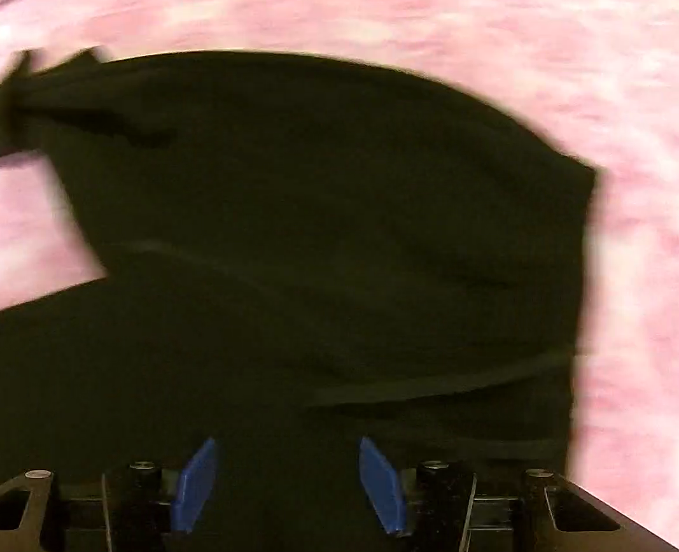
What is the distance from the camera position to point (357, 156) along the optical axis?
29.0 cm

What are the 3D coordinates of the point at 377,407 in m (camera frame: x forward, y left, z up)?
(0.233, -0.020, -0.066)

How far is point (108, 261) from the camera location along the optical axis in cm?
27.9

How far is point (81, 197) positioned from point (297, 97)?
0.170 meters

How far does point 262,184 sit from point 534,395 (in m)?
0.199

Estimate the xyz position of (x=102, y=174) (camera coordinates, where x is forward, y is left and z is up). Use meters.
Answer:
(0.311, 0.170, 0.079)

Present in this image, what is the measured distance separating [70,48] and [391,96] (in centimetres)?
35.3

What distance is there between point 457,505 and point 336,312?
18.2 centimetres

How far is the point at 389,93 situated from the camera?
0.998ft

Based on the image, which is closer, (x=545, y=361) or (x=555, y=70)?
(x=545, y=361)

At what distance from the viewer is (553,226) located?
26.4 cm

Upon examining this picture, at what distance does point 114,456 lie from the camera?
0.668 feet

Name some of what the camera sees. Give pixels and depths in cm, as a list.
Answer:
- black garment (316, 244): 27.0 cm

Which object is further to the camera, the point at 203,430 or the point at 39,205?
the point at 39,205

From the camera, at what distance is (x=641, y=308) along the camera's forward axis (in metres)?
0.248

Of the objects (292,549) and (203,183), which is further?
(203,183)

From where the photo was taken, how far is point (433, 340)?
0.245 metres

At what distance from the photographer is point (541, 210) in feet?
0.880
